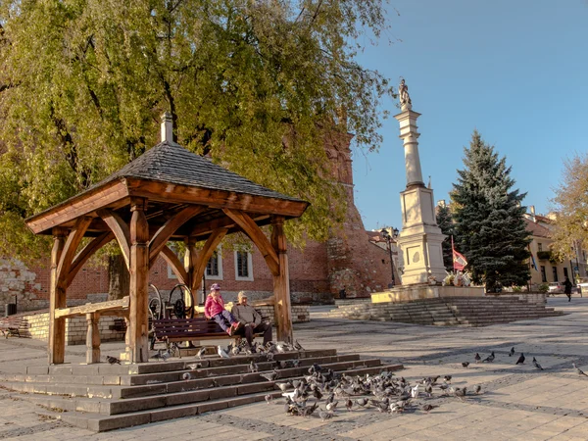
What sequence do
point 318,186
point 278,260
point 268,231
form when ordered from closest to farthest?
point 278,260 → point 318,186 → point 268,231

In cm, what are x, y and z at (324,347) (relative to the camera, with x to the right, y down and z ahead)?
(68, 282, 1208)

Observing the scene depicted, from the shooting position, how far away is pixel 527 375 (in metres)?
7.82

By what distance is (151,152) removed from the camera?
8.98 metres

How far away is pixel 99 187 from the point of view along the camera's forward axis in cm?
771

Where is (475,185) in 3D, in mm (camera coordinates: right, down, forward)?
(11436, -2189, 34250)

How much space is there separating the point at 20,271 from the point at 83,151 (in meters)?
13.6

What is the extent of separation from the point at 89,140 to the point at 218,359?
7360 millimetres

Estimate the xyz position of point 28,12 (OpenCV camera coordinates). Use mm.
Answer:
(-6471, -5083, 13289)

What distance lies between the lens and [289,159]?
14875 millimetres

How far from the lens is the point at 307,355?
8.45 metres

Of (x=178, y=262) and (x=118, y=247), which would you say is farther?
(x=118, y=247)

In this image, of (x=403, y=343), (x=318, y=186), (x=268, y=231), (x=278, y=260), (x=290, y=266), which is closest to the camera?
(x=278, y=260)

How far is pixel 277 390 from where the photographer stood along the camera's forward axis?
7.12 meters

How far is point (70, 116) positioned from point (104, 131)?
2.90 ft

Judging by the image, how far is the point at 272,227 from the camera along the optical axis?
9461 millimetres

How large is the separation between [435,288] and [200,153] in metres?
10.6

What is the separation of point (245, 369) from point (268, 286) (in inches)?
1047

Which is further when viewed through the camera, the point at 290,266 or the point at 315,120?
the point at 290,266

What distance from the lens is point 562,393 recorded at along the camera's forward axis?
6.49 metres

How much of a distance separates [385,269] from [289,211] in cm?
3065

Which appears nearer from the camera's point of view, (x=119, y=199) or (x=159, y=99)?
(x=119, y=199)

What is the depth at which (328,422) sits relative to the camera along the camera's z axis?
5.35 metres
